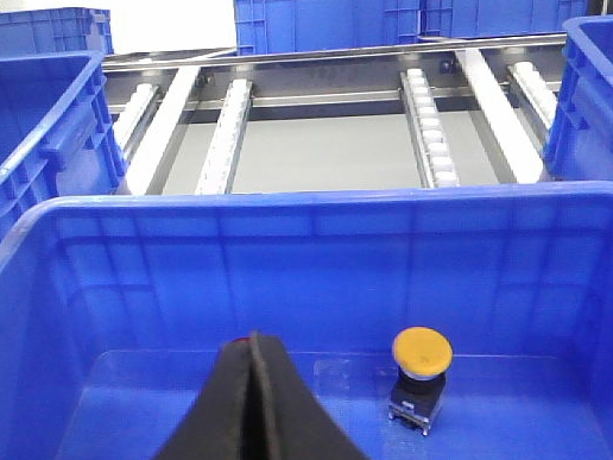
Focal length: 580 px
Which way should the camera pan to push the yellow button at (422,350) out of the frame as quickly as possible: left or right?
A) right
B) left
B
Would a gripper nudging the yellow button at (422,350) straight to the image's closest side edge push it right or left?
A) right
B) left
A
